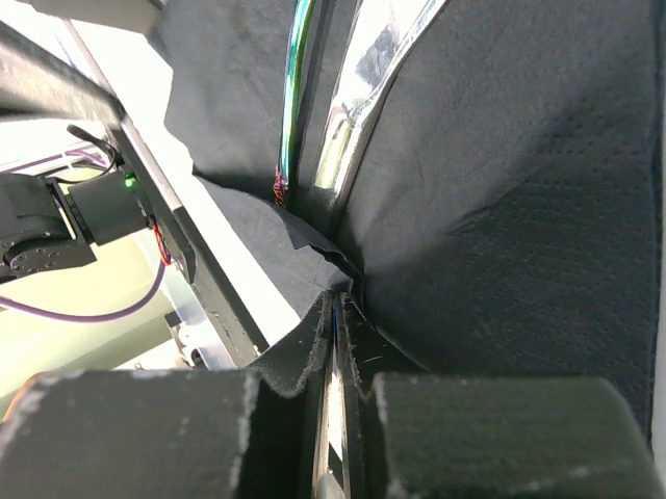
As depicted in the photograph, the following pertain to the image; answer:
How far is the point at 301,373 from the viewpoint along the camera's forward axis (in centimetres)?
7.7

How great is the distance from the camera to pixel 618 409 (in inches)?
1.27

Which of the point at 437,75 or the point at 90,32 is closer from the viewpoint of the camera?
the point at 437,75

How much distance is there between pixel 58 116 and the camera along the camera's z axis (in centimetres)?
14.5

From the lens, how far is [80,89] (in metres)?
0.136

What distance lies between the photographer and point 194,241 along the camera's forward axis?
350 millimetres

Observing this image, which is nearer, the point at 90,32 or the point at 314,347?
the point at 314,347

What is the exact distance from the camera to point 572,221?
6.7 cm

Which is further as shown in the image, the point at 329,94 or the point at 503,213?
the point at 329,94

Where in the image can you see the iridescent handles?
(296, 104)

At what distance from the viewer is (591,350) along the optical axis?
0.074 meters

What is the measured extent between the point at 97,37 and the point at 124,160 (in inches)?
5.05

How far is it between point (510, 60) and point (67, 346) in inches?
79.45

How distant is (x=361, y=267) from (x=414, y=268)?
0.025m

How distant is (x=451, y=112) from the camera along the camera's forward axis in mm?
77

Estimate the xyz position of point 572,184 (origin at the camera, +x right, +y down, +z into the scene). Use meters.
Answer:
(0.037, -0.011, 0.064)

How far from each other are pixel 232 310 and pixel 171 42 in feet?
0.729

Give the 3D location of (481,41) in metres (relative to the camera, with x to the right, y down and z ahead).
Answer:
(0.024, -0.035, 0.067)
